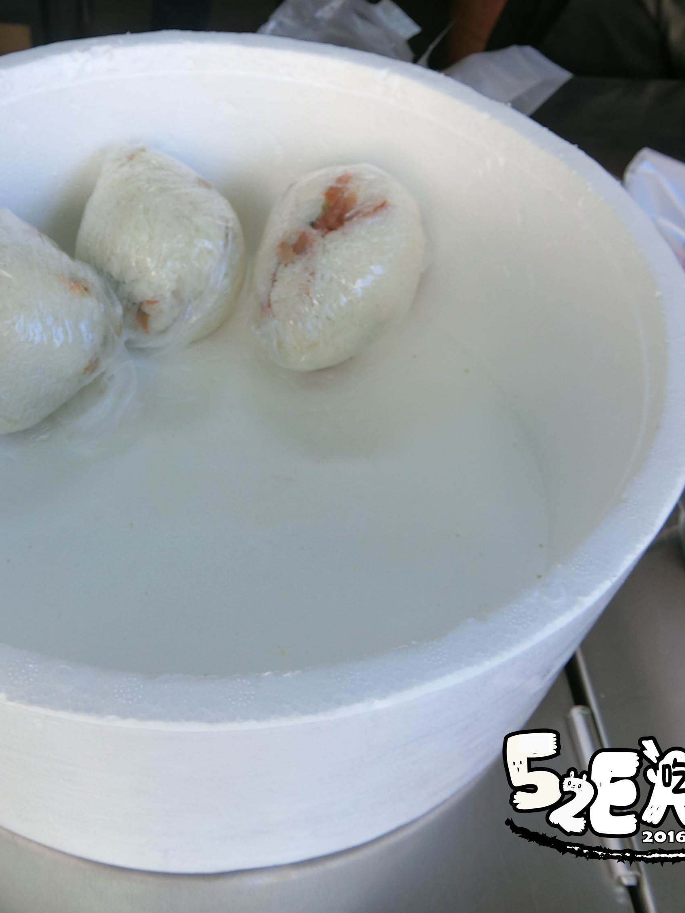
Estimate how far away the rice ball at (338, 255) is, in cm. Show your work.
Edges: (331, 166), (331, 366)
True size ≈ 10.5 cm
Size in pixels = 366 - 166 = 200 px
Focal length ≈ 880 px
Depth = focal length × true size / size in pixels = 880 × 10.5 / 200 = 46.2 cm
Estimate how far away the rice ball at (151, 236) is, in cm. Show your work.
Edges: (151, 148), (151, 348)
True size ≈ 10.7 cm
Size in pixels = 348 - 148 = 200 px
Depth = focal length × true size / size in pixels = 880 × 10.7 / 200 = 47.1 cm
